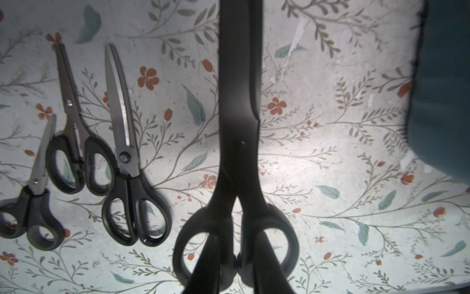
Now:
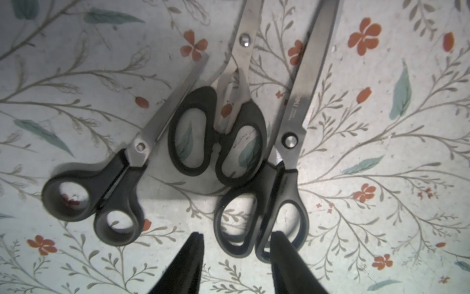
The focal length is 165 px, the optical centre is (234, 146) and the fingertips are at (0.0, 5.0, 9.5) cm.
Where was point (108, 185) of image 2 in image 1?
[25, 210]
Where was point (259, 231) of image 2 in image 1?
[132, 224]
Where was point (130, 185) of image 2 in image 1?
[38, 207]
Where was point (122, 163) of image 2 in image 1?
[27, 194]
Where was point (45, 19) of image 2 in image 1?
out of view
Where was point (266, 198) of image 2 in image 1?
[126, 200]
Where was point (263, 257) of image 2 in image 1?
[150, 243]
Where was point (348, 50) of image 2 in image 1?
[141, 89]
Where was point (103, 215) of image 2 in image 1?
[30, 230]
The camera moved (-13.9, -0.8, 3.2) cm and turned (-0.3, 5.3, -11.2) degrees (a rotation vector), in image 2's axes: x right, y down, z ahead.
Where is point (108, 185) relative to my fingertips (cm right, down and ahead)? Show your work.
Match in image 1: (25, 210)
Lens distortion: small
With the camera's turn undone = (25, 210) rotated by (0.3, -5.3, 11.2) degrees = (-30, 169)
Parallax in x = -30 - 108 = -138 px
Pixels from centre = -30 - 234 = -264 px
Depth = (focal length * move right - pixels from centre * move ahead) / parallax = (165 * (-13.9) - (-264) * 3.2) / (-138) = (-2293.5 - (-844.8)) / (-138) = -1448.7 / (-138) = 10.5 cm
Right of the camera: about -8.1 cm
Down from the camera: about 2.3 cm
Offset = (right, down, depth) - fingertips = (-8.1, 2.3, 10.5) - (0.0, 5.0, 9.5) = (-8.1, -2.7, 1.0) cm
Between the fingers? no
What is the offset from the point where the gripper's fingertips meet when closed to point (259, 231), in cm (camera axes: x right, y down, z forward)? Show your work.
Match in image 1: (132, 224)
Lens distortion: small
With the camera's turn undone = (132, 224) rotated by (0.3, -5.3, 11.2) degrees = (95, 204)
Parallax in x = 95 - 259 = -164 px
Pixels from centre = 95 - 234 = -139 px
Depth = (focal length * move right - pixels from centre * move ahead) / parallax = (165 * (-13.9) - (-139) * 3.2) / (-164) = (-2293.5 - (-444.8)) / (-164) = -1848.7 / (-164) = 11.3 cm
Right of the camera: about 1.7 cm
Down from the camera: about 5.4 cm
Offset = (right, down, depth) - fingertips = (1.7, 5.4, 11.3) - (0.0, 5.0, 9.5) = (1.7, 0.4, 1.8) cm
Between the fingers? maybe
